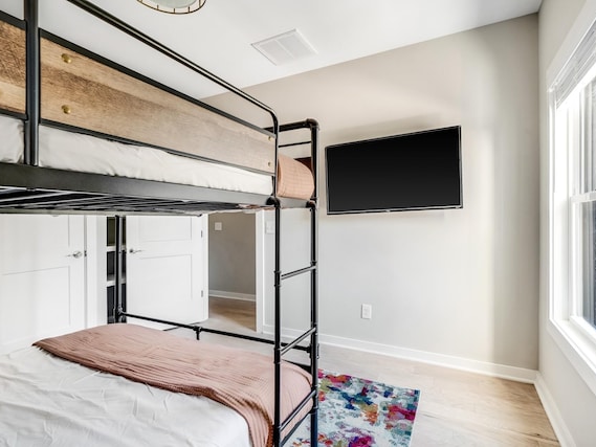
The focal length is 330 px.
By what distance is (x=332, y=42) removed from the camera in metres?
2.67

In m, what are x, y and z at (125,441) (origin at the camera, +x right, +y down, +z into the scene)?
(-0.51, 0.64, 0.96)

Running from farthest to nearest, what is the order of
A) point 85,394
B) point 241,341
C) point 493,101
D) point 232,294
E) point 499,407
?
point 232,294
point 241,341
point 493,101
point 499,407
point 85,394

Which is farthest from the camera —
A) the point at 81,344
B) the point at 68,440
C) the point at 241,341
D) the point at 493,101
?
the point at 241,341

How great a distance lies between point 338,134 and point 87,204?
222 cm

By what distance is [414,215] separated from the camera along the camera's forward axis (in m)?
2.73

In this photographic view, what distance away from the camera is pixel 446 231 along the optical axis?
262cm

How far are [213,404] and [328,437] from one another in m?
0.91

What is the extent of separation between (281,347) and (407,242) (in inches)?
68.7

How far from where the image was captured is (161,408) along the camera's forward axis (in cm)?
112

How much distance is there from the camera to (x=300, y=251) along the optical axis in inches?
127

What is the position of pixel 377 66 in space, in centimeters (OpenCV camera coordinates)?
(68, -135, 286)

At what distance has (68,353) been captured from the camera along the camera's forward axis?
153 centimetres

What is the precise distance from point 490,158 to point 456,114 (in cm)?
43

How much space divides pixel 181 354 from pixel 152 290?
80.1 inches

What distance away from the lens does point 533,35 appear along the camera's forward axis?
234 centimetres

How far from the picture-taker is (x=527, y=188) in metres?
2.34

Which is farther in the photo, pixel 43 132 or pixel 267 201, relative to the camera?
pixel 267 201

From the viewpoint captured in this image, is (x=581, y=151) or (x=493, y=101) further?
(x=493, y=101)

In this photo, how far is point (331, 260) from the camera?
306 cm

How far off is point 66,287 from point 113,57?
2.08m

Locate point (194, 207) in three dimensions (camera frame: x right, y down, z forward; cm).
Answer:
(-54, -8, 173)

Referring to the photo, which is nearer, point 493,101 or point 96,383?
point 96,383
